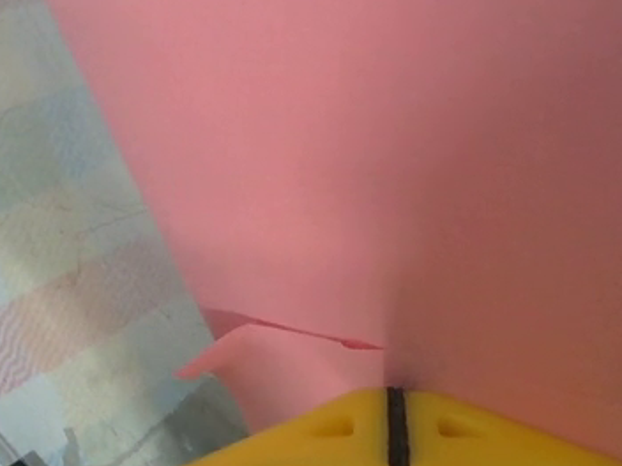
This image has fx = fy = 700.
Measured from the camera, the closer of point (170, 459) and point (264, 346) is point (264, 346).
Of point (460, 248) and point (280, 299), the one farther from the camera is point (280, 299).
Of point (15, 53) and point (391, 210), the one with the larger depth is point (15, 53).
